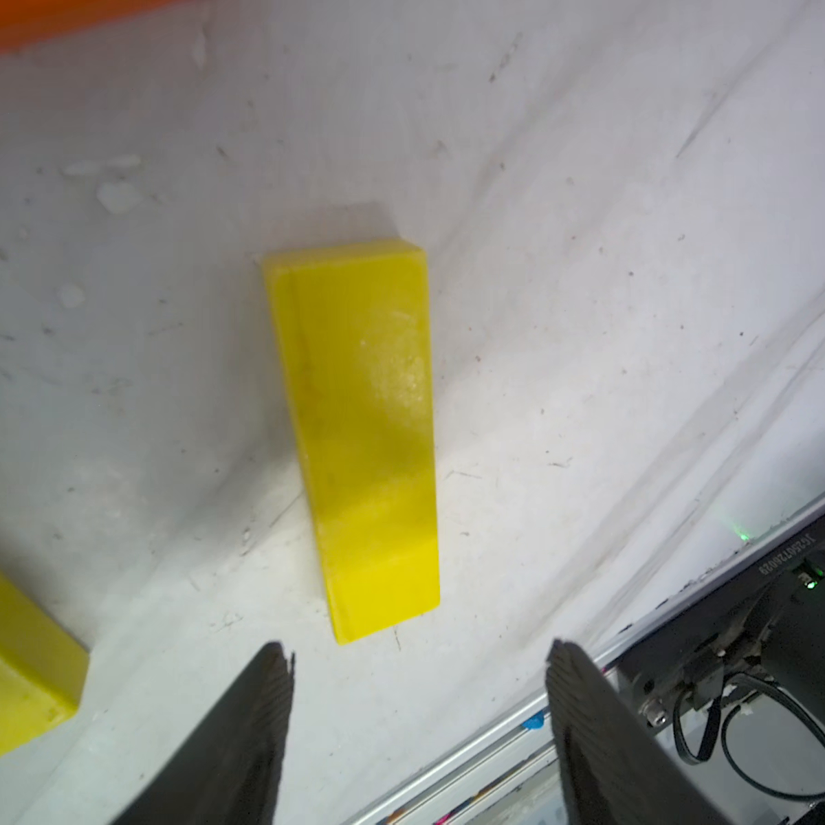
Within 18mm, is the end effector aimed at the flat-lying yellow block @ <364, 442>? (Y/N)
N.
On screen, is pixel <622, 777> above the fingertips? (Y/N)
N.
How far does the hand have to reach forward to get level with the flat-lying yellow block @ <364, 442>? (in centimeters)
2.2cm.
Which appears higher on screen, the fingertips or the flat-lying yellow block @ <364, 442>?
The flat-lying yellow block @ <364, 442>.
